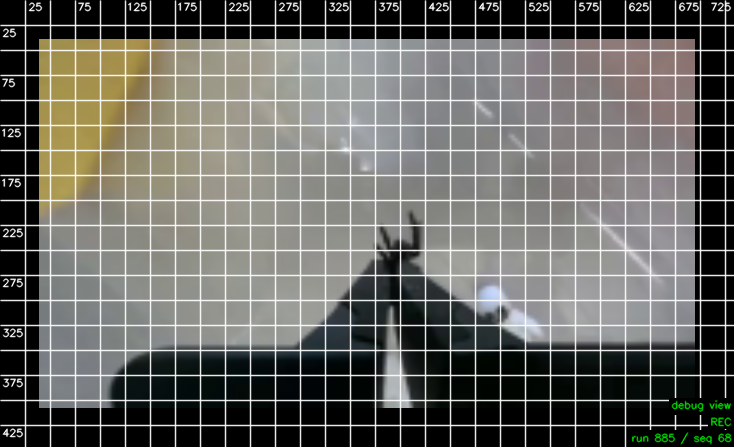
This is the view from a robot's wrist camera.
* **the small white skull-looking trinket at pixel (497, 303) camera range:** 5.4 in
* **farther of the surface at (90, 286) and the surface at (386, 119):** The surface at (90, 286)
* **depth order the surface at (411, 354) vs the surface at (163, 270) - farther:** The surface at (163, 270)
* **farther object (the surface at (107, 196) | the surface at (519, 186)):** The surface at (107, 196)
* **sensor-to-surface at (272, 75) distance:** 5.0 in
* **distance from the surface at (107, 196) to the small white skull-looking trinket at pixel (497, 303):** 7.2 in
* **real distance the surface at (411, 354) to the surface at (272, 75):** 4.3 in
